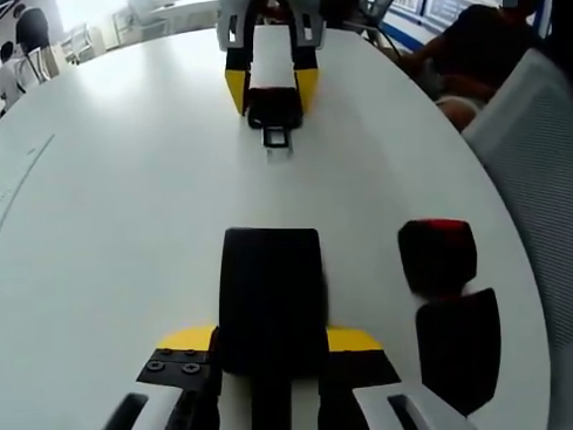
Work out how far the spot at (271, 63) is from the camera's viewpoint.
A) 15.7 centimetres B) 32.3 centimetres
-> B
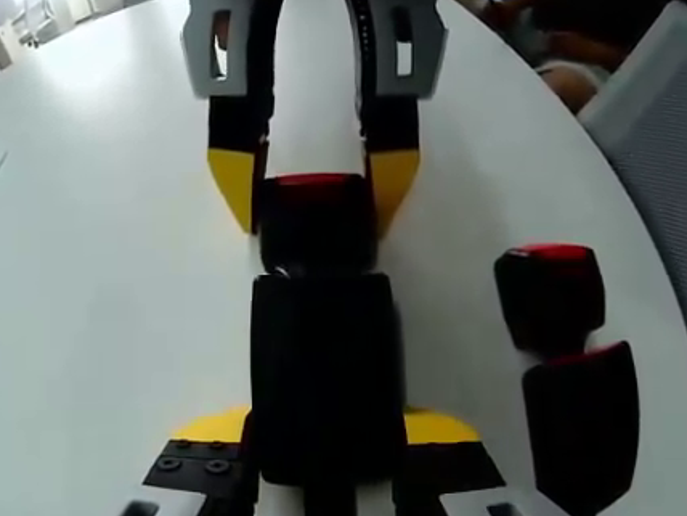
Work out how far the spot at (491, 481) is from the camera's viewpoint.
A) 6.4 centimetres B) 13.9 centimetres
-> A
